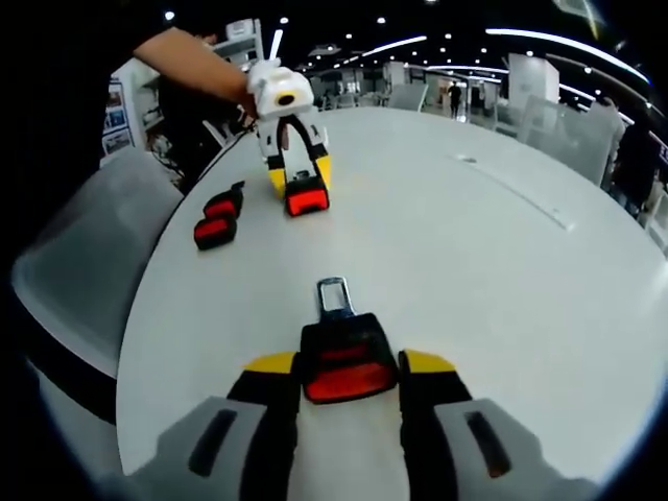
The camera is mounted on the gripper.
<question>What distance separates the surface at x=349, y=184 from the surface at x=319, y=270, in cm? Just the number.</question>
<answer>17.8</answer>
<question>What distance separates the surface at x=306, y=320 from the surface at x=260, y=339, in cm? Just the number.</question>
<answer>3.7</answer>
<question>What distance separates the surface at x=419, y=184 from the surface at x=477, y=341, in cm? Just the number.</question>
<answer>24.4</answer>
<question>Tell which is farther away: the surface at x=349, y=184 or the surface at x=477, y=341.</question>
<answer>surface at x=349, y=184</answer>
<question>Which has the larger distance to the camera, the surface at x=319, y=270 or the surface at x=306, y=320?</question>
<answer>surface at x=319, y=270</answer>
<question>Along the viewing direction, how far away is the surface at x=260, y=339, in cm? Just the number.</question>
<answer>14.5</answer>
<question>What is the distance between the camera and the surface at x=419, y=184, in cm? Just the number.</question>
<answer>30.1</answer>
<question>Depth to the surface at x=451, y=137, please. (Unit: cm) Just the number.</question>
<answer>55.3</answer>
